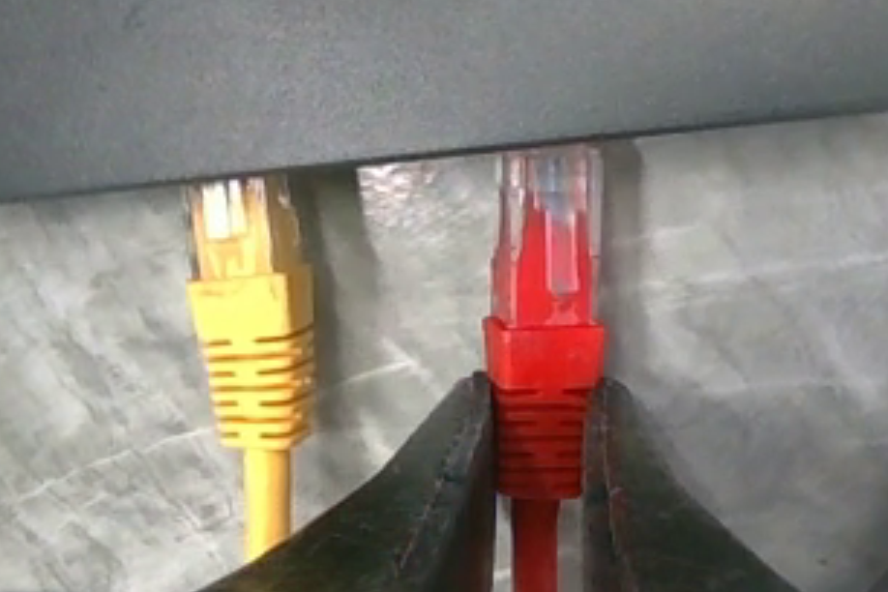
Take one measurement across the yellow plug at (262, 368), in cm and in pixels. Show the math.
Actual size ≈ 1.3 cm
Edge pixels: (207, 368), (311, 368)
Apparent size = 311 − 207 = 104 px
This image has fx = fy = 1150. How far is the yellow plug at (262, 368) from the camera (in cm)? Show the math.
Distance from the camera = focal length × actual size ÷ apparent size = 1150 × 1.3 ÷ 104 = 14.4 cm
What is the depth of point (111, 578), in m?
0.17
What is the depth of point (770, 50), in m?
0.12
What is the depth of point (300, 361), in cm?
14.3
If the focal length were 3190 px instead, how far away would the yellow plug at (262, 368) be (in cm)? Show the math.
Distance from the camera = focal length × actual size ÷ apparent size = 3190 × 1.3 ÷ 104 = 39.9 cm
